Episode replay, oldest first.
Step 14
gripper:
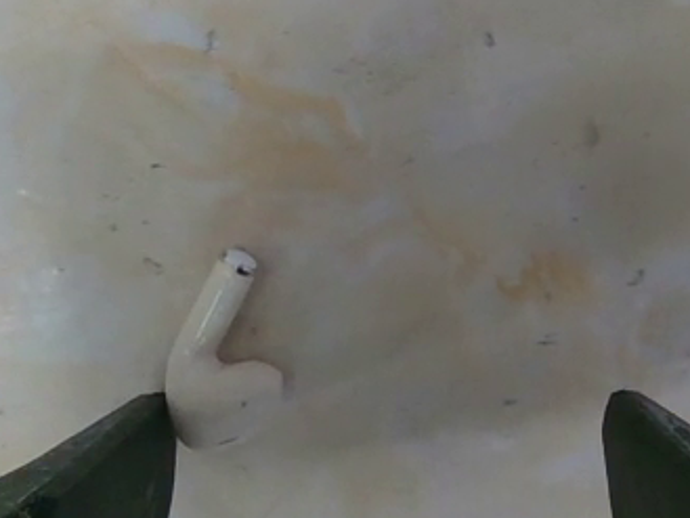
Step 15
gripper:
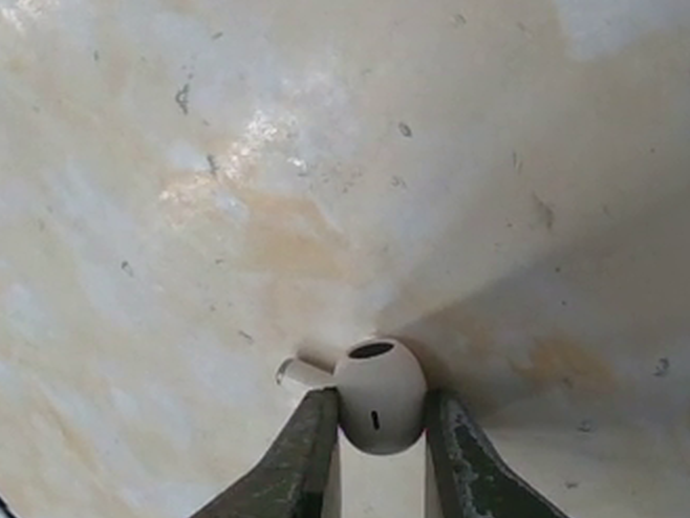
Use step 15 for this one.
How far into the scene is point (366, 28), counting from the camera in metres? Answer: 0.121
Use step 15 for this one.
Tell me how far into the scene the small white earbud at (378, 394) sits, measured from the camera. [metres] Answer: 0.143
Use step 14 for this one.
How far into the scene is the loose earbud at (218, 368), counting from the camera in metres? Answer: 0.149
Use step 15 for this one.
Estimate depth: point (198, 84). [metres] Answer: 0.144
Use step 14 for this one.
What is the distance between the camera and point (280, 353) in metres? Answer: 0.150
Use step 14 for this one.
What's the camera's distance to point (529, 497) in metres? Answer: 0.166
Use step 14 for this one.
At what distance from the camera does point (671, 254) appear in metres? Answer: 0.147
